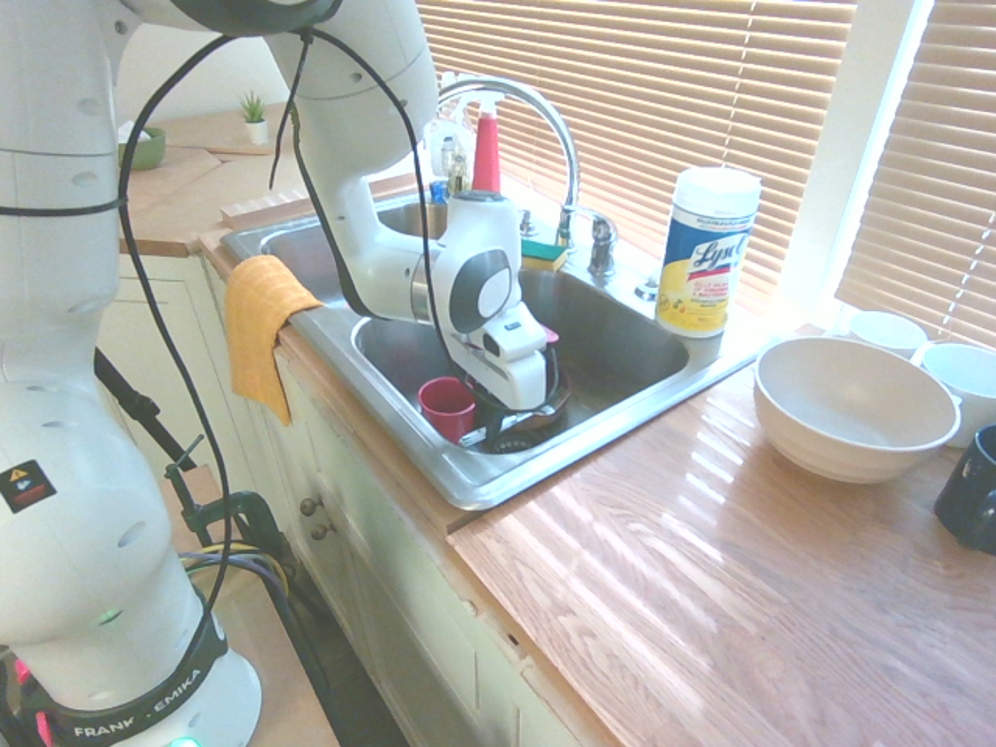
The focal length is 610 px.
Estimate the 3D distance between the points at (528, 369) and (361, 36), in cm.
40.9
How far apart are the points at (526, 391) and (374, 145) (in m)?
0.355
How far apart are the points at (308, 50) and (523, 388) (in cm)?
42.8
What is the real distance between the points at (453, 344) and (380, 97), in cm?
44.0
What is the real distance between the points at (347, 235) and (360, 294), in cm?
7.1
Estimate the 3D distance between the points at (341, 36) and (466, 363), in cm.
48.4
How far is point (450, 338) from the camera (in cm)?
84.7
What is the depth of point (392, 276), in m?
0.636
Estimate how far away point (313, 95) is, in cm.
43.4
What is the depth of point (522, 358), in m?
0.726
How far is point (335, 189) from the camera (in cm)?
55.5
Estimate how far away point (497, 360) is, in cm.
73.1
